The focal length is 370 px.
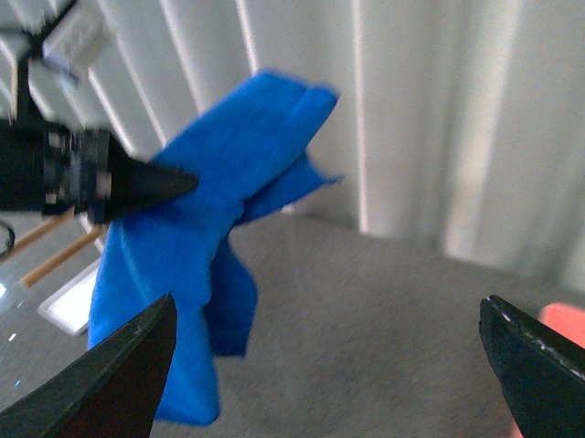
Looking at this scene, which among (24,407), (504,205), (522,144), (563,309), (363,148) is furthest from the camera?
(363,148)

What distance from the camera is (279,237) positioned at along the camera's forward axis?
0.640m

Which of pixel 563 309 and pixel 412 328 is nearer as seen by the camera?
pixel 563 309

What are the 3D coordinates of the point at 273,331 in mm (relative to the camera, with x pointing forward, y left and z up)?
(490, 25, -146)

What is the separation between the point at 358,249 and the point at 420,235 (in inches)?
4.10

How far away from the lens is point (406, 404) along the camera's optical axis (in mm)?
390

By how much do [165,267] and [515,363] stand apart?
0.216m

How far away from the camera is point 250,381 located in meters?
0.438

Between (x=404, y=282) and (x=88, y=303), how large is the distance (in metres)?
0.488

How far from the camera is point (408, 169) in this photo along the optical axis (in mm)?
518

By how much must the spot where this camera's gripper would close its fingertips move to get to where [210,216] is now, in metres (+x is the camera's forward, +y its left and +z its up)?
(0.172, 0.069, 0.028)

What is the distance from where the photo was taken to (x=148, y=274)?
24.7 cm

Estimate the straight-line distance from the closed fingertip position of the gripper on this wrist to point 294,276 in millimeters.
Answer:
467

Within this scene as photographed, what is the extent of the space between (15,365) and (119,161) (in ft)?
1.505

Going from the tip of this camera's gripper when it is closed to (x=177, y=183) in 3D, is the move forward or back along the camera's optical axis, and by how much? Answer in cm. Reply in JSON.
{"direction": "forward", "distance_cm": 14.7}

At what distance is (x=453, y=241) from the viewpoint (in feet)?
1.749

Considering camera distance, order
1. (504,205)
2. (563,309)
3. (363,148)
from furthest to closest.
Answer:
(363,148) > (504,205) > (563,309)

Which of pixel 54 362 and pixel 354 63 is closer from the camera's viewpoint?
pixel 354 63

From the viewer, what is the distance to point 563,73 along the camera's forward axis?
0.342 meters

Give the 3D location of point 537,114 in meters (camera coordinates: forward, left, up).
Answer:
(0.372, -0.253, 0.113)

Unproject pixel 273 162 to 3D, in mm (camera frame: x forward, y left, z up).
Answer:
(294, 15, 49)

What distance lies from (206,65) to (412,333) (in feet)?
1.615

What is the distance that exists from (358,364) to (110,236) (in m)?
0.318

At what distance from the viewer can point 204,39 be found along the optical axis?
53.7cm

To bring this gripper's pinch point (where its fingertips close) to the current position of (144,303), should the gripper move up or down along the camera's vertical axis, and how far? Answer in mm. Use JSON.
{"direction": "down", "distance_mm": 32}

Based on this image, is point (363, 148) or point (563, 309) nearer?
point (563, 309)

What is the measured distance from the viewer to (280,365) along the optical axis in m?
0.449
